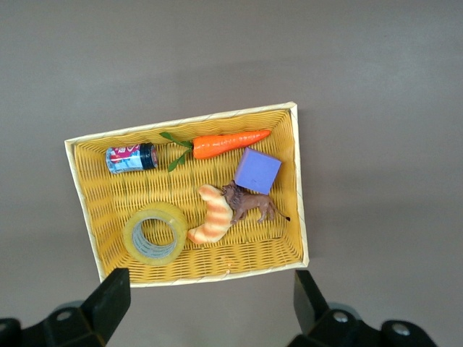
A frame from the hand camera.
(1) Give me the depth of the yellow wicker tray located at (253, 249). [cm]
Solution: about 54 cm
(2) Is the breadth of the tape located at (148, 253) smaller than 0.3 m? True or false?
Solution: true
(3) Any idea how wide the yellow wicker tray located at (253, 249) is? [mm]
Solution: about 384 mm
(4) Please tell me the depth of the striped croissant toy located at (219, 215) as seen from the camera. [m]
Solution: about 0.52 m
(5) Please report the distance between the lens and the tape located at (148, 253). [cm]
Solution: about 53 cm
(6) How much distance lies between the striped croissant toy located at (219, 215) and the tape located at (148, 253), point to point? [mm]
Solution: about 153 mm
